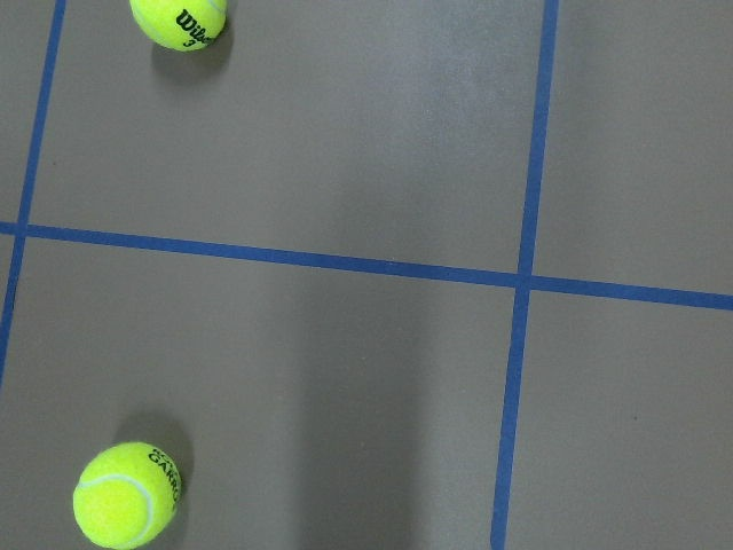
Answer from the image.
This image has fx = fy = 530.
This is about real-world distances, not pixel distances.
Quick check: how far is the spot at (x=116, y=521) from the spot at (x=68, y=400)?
Around 125 mm, point to point.
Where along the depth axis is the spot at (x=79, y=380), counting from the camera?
It's about 417 mm away.
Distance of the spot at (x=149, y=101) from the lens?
Roughly 427 mm.
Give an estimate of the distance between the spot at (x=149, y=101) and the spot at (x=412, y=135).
Best guess: 216 mm.
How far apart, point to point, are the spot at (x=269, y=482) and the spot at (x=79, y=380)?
Looks like 172 mm.
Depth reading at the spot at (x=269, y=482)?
Estimated at 389 mm.
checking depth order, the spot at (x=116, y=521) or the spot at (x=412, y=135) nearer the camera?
The spot at (x=116, y=521) is closer.
